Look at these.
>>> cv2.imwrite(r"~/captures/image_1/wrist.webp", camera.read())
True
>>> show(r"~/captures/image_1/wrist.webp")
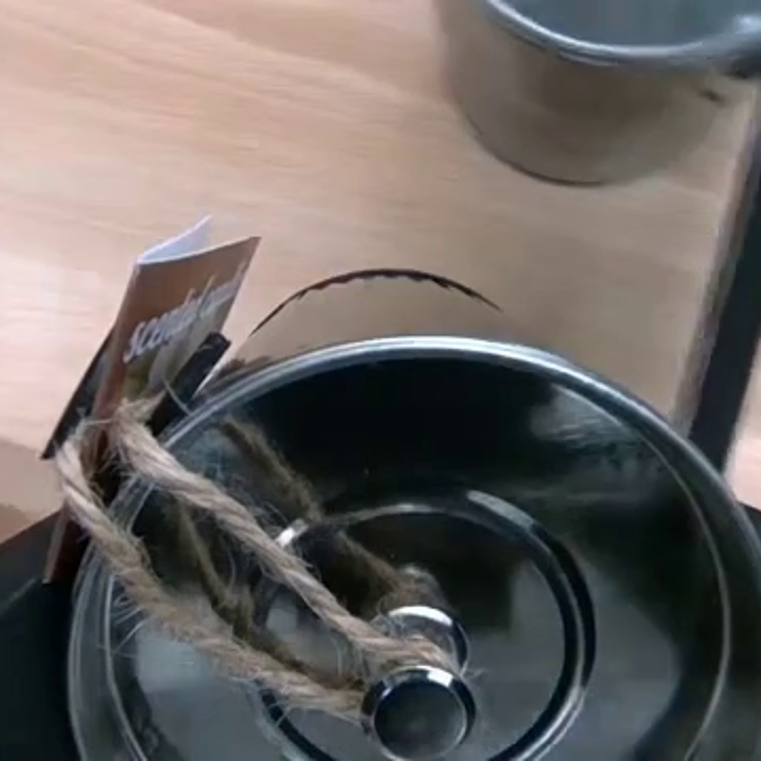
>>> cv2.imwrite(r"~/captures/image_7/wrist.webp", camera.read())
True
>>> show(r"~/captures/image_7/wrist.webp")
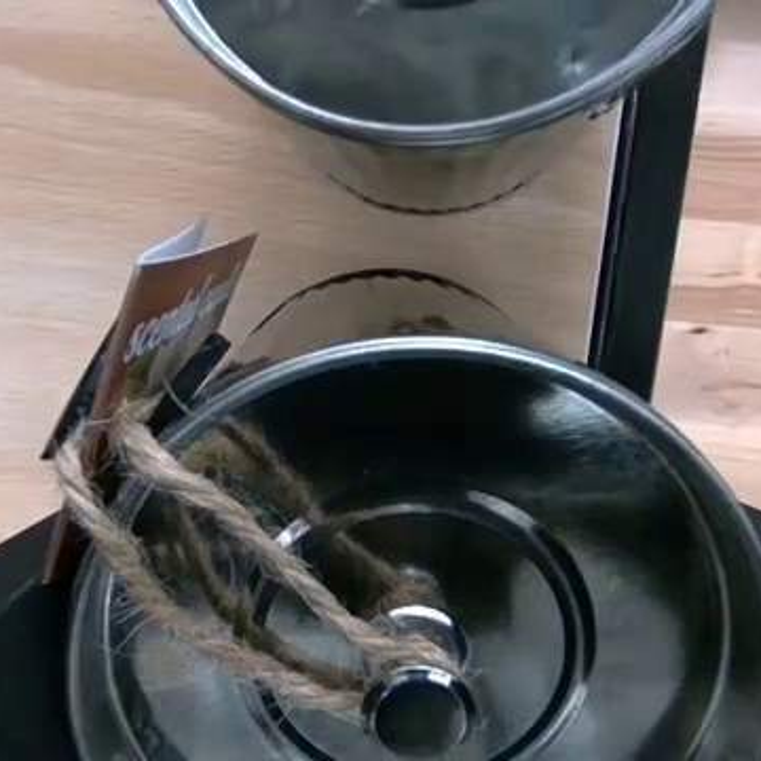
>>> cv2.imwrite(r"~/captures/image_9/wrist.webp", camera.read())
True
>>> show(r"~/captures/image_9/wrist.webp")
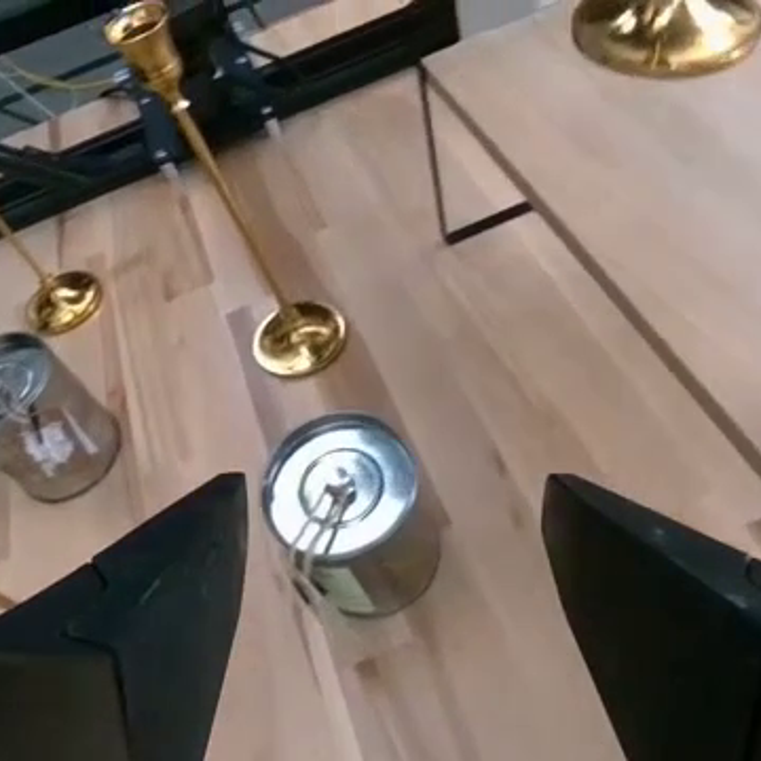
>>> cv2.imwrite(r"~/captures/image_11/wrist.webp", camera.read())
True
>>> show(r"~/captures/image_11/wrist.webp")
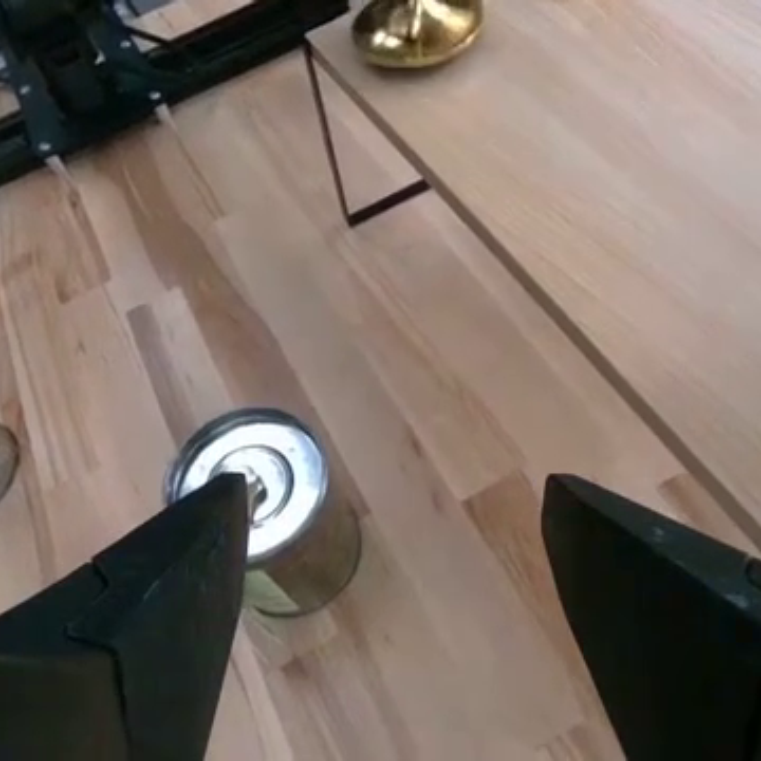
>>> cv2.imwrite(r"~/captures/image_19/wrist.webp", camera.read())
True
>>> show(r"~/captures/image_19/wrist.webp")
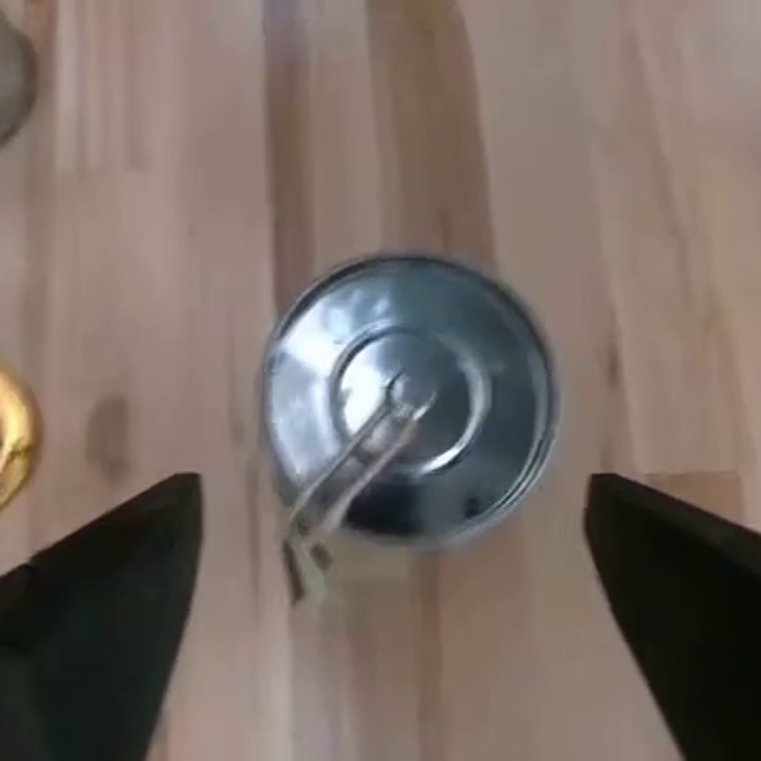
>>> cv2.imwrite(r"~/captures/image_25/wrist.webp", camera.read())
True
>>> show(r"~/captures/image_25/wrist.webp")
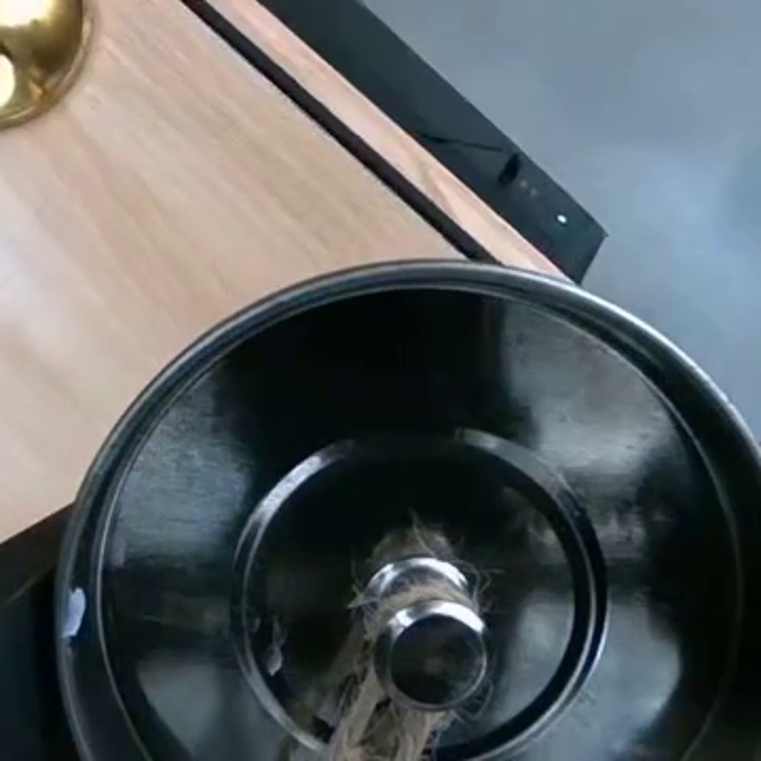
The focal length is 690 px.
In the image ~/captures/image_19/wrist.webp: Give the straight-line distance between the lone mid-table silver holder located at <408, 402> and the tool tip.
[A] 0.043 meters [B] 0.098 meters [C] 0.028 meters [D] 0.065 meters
D
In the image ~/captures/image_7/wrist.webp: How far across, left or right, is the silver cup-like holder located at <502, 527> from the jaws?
right by 0.008 meters
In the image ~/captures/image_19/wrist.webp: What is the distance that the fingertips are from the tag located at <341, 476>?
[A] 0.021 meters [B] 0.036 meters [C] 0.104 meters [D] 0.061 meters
D
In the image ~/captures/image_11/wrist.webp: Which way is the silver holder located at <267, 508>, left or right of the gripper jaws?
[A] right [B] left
B
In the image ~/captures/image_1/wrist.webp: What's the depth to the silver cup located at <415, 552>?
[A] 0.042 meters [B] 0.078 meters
B
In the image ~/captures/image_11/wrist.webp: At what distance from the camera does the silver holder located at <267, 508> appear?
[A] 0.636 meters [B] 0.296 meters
B
